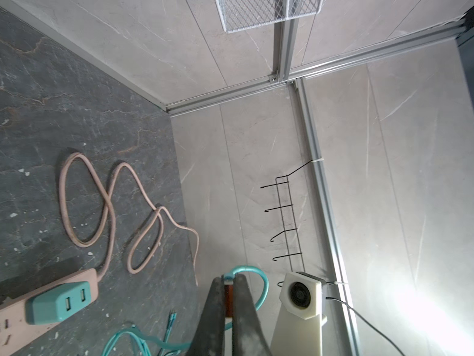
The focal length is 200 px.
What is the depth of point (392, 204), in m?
0.639
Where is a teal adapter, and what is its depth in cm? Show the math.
Position in the image: (58, 303)
Opposite edges: (51, 288), (66, 318)
Apparent span = sqrt((66 - 51)^2 + (318 - 288)^2) = 34 px
Actual span ≈ 3.5 cm
Depth = focal length * actual span / apparent span = 200 * 3.5 / 34 = 20.6 cm
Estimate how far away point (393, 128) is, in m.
0.640
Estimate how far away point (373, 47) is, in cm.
62.9
